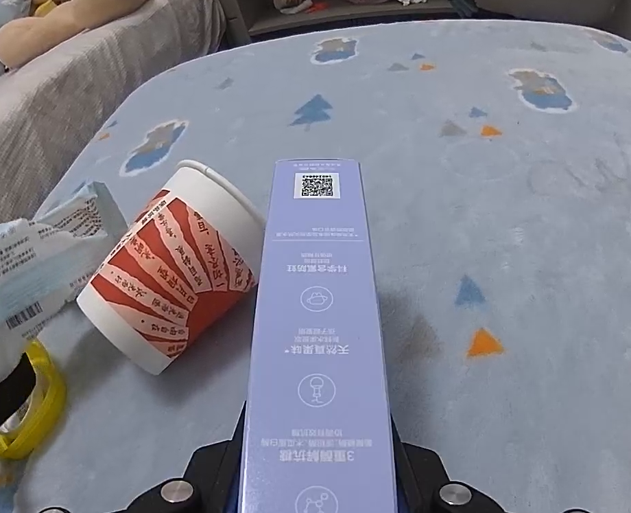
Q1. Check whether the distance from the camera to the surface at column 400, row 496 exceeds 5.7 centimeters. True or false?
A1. True

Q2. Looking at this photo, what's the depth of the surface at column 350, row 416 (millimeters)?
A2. Roughly 83 millimeters

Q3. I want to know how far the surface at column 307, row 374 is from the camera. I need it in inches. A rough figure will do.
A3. Roughly 4 inches

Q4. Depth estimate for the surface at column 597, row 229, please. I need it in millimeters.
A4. Roughly 196 millimeters

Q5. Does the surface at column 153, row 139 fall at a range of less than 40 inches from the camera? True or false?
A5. True

